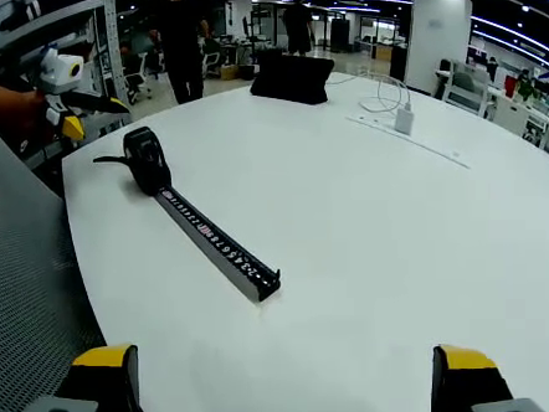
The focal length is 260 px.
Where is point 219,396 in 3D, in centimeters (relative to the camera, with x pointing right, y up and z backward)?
(-4.0, -13.3, -14.7)

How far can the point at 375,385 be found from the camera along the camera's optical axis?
0.487 feet

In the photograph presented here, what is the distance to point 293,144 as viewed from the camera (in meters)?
0.45

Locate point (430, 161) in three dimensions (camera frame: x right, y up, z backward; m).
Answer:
(0.278, 0.084, -0.410)

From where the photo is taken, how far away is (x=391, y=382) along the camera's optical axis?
14.8 centimetres

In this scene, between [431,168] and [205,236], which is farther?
[431,168]

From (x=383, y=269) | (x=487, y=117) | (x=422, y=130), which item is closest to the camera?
(x=383, y=269)

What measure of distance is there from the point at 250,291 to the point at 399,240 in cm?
16.8

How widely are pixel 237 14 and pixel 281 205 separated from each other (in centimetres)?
615.9

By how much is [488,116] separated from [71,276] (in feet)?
11.48

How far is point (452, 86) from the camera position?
216.6cm

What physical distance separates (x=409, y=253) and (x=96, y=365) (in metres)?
0.28

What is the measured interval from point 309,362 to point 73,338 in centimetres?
21.9

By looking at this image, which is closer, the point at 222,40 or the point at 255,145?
the point at 255,145

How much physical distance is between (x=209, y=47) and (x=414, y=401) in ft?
18.41

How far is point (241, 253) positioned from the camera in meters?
0.24

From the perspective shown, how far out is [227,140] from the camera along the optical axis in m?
0.47

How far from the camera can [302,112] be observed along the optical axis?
1.956ft

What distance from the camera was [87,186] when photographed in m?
0.39

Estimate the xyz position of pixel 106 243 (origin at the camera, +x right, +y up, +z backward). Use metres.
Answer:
(-0.205, -0.042, -0.272)

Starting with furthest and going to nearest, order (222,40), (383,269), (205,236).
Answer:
1. (222,40)
2. (205,236)
3. (383,269)

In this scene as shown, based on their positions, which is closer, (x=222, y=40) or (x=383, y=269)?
(x=383, y=269)

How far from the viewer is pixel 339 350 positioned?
0.571 ft
